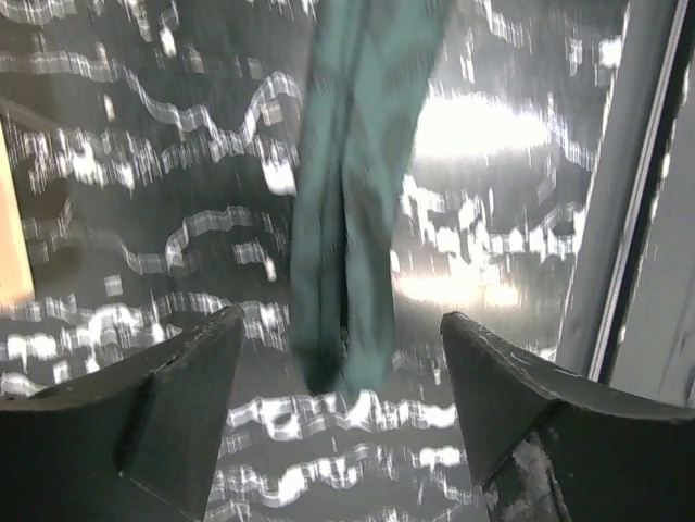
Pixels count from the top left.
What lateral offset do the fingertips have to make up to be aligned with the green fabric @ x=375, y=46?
Close to 1.5 cm right.

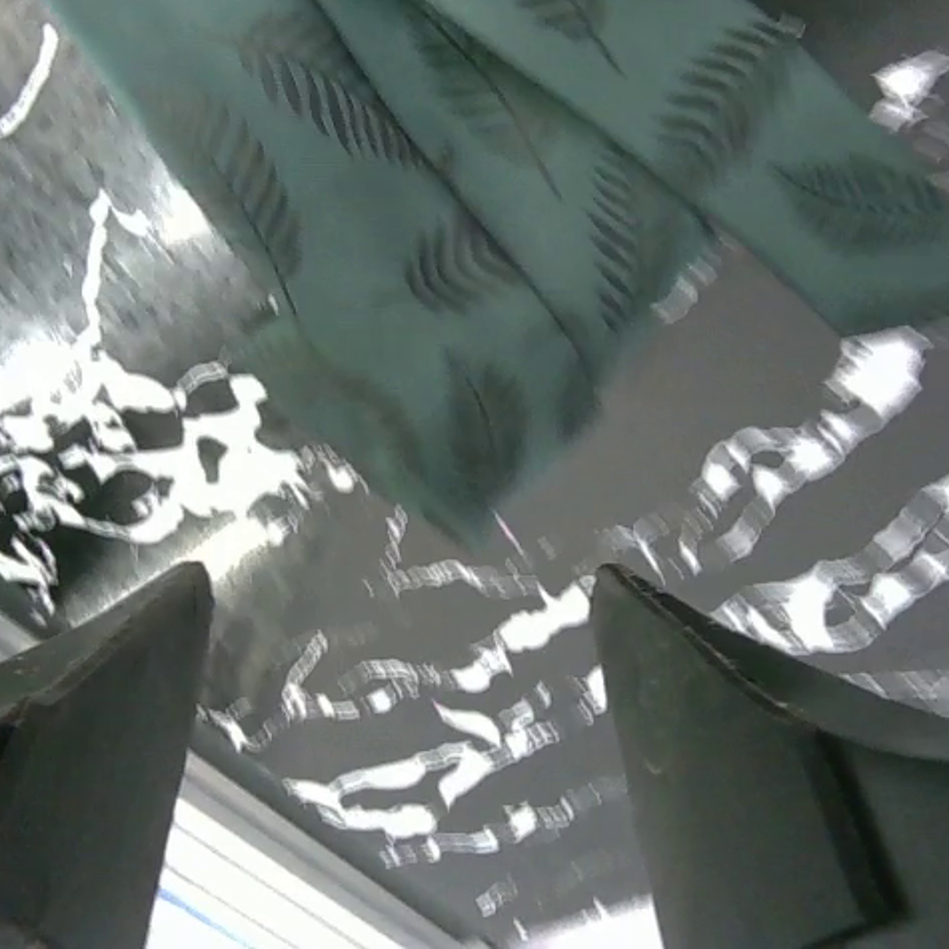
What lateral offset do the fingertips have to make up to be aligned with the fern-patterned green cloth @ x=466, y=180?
Close to 1.4 cm right.

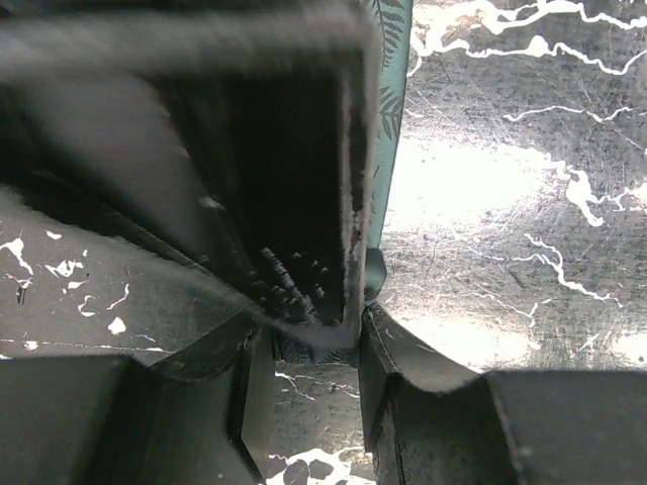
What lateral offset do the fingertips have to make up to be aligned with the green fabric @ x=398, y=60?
Close to 2.8 cm right.

